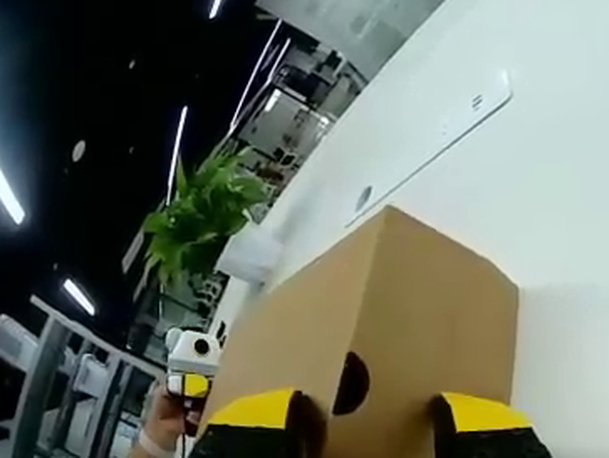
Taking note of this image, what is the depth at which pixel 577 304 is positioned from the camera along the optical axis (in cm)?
12.3

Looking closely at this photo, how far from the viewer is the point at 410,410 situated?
0.340 ft

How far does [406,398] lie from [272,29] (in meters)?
5.790

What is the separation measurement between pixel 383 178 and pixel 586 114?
29.8 centimetres

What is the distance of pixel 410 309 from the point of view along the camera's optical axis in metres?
0.121

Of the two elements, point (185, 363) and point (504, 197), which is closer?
point (504, 197)

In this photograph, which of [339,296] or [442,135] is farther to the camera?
[442,135]

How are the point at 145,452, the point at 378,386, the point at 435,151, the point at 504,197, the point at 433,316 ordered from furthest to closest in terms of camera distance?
the point at 145,452 > the point at 435,151 > the point at 504,197 > the point at 433,316 > the point at 378,386

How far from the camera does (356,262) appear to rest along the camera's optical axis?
13.8 centimetres

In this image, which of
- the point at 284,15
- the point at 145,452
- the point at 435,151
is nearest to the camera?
the point at 435,151

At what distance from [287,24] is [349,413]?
228.19 inches

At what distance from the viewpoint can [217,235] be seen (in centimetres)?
75.5

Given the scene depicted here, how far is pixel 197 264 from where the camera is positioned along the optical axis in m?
0.774

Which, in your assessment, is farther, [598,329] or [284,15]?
[284,15]

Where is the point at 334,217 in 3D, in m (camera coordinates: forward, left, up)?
(0.576, -0.049, 0.019)

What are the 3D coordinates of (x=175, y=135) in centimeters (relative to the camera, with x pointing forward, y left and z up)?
(460.4, 184.1, 130.5)

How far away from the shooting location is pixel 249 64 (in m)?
5.110

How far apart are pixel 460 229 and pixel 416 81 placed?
0.381 meters

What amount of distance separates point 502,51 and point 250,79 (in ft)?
17.691

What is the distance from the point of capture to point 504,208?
20.6cm

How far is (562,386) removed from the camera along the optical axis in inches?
4.34

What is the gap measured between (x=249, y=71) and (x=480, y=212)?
5.596 m

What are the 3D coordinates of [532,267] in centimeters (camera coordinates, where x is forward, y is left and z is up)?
(16.2, -12.3, -2.1)
